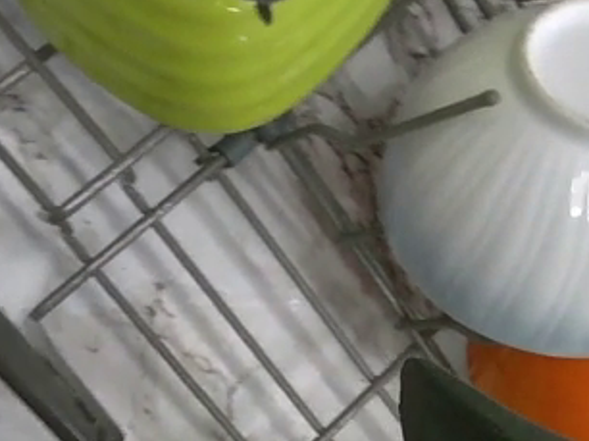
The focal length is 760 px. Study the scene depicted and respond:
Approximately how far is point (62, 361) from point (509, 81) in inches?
7.08

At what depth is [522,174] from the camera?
20.6 cm

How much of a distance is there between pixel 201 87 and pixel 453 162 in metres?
0.07

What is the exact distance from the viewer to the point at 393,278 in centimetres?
31.9

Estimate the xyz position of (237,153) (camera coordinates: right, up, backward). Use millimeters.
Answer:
(-22, 26, -294)

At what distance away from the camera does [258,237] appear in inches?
12.04

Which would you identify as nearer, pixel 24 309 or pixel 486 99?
pixel 486 99

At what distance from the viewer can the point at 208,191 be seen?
297 millimetres

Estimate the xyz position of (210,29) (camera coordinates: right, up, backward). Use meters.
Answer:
(-0.021, 0.047, -0.189)

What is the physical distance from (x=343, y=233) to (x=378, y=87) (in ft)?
0.21

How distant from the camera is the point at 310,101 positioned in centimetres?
31.3

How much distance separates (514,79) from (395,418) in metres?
0.18

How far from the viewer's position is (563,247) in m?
0.21

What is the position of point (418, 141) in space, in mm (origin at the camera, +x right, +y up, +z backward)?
(35, 22, -225)

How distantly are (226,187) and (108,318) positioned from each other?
0.224ft

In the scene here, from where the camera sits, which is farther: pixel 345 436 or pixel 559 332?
pixel 345 436

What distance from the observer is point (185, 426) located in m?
0.29

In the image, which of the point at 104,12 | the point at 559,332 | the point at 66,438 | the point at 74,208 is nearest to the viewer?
the point at 104,12

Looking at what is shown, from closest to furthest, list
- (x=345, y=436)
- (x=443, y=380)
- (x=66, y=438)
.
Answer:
(x=443, y=380), (x=66, y=438), (x=345, y=436)

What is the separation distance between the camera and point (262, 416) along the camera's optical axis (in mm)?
309

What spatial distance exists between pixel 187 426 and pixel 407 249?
12.0 centimetres

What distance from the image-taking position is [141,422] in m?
0.29
